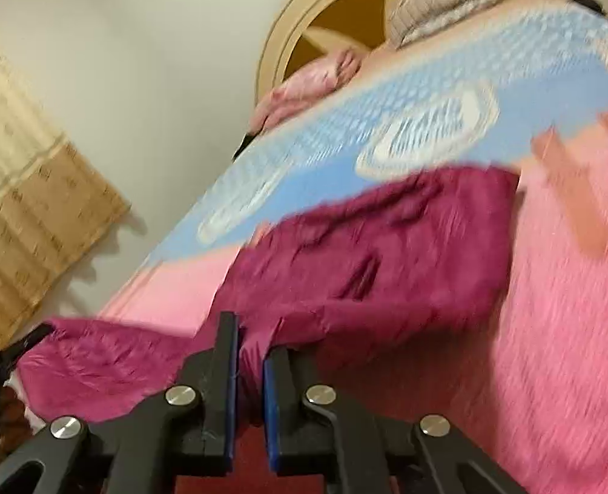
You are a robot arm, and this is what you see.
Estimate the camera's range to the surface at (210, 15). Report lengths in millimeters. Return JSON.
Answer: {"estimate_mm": 1920}
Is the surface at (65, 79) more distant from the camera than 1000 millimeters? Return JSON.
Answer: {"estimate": true}
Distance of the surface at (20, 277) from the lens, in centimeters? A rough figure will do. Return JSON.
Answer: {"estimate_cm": 142}
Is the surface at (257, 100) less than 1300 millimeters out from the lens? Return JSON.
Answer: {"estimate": false}
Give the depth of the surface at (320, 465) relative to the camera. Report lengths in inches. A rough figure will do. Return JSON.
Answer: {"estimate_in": 3}
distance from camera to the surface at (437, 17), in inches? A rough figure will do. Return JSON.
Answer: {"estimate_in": 50}
